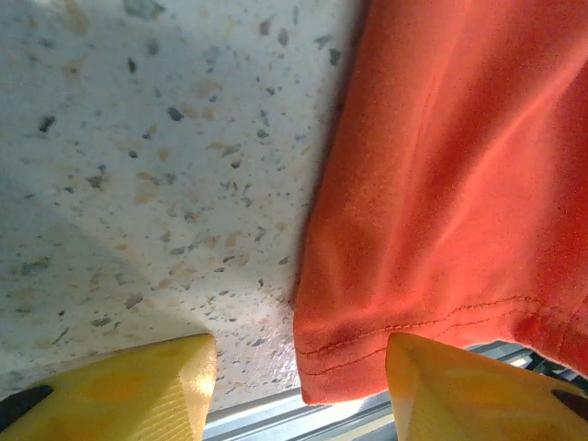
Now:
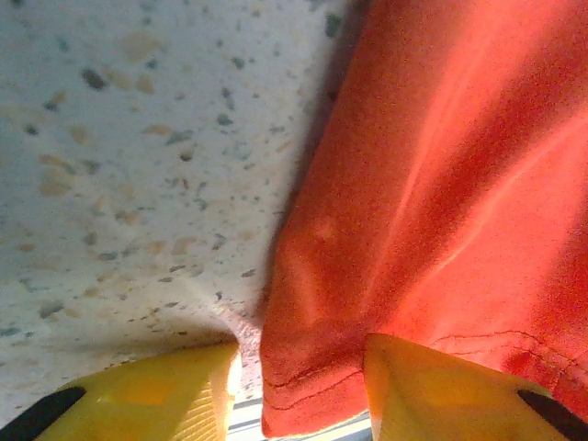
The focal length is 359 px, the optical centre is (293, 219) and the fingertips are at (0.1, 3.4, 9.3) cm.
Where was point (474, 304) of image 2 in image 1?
[478, 274]
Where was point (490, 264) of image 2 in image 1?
[483, 234]
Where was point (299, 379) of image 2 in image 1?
[328, 349]
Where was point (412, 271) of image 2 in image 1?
[418, 247]
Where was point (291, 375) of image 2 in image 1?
[321, 345]
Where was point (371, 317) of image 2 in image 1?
[389, 295]
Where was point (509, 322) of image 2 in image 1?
[512, 287]
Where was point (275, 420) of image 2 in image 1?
[310, 385]
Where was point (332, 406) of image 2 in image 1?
[363, 376]
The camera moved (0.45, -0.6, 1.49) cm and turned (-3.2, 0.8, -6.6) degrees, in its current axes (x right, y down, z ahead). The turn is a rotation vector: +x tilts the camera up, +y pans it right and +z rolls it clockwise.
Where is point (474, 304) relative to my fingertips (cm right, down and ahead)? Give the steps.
Same point in image 1: (478, 274)
Lens distortion: small
Corrected for the turn = (478, 274) rotated by (3.2, -0.8, 6.6) degrees = (464, 274)
Parallax in y = 274 - 304 = -30 px
Pixels from centre = 274 - 219 = 55 px
Depth = (focal length * move down - pixels from centre * move ahead) / parallax = (359 * (-0.6) - 55 * 1.49) / (-30) = (-215.4 - 81.95) / (-30) = -297.35 / (-30) = 9.9 cm
Right of the camera = (x - centre x) * depth / focal length = (474 - 293) * 9.9 / 359 = 5.0 cm
Down from the camera = (y - centre y) * depth / focal length = (304 - 219) * 9.9 / 359 = 2.3 cm
Offset = (right, down, depth) - fingertips = (5.0, 2.3, 9.9) - (0.1, 3.4, 9.3) = (4.9, -1.1, 0.6) cm
Between the fingers? maybe
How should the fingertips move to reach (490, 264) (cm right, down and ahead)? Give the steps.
Same point in image 1: (483, 234)
Lens distortion: small
Corrected for the turn = (483, 234) rotated by (3.2, -0.8, 6.6) degrees = (474, 235)
Parallax in y = 235 - 264 = -29 px
Pixels from centre = 235 - 219 = 16 px
Depth = (focal length * move down - pixels from centre * move ahead) / parallax = (359 * (-0.6) - 16 * 1.49) / (-29) = (-215.4 - 23.84) / (-29) = -239.24 / (-29) = 8.2 cm
Right of the camera = (x - centre x) * depth / focal length = (490 - 293) * 8.2 / 359 = 4.5 cm
Down from the camera = (y - centre y) * depth / focal length = (264 - 219) * 8.2 / 359 = 1.0 cm
Offset = (right, down, depth) - fingertips = (4.5, 1.0, 8.2) - (0.1, 3.4, 9.3) = (4.4, -2.4, -1.1) cm
Between the fingers? no
